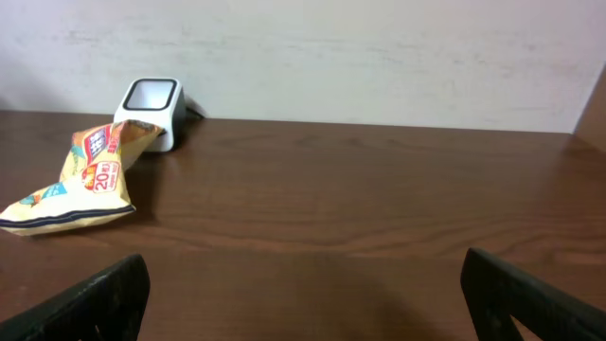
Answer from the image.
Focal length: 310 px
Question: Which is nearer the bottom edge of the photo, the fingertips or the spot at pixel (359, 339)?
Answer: the spot at pixel (359, 339)

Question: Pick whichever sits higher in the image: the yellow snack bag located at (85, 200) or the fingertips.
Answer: the yellow snack bag located at (85, 200)

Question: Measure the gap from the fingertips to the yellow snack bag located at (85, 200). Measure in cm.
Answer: 29.7

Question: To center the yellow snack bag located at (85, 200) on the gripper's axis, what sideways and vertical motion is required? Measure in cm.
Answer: 21.4 left / 8.2 down

